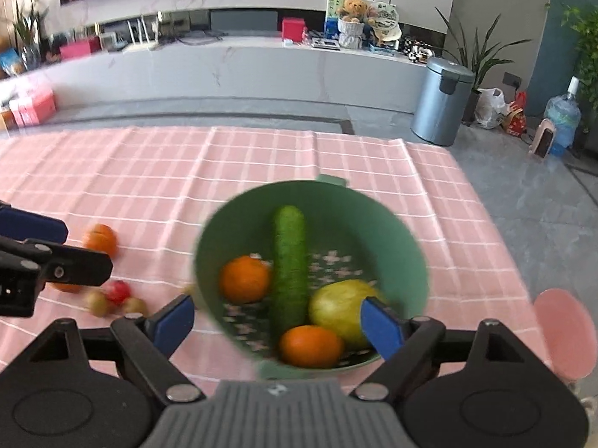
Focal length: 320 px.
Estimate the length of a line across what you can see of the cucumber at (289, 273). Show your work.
True span ≈ 3.0 cm
Edge pixels: (273, 273), (307, 274)
Span in pixels = √((307 − 273)² + (274 − 273)²) = 34 px
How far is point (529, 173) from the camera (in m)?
1.28
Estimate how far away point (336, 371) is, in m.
0.18
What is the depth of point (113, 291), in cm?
27.8
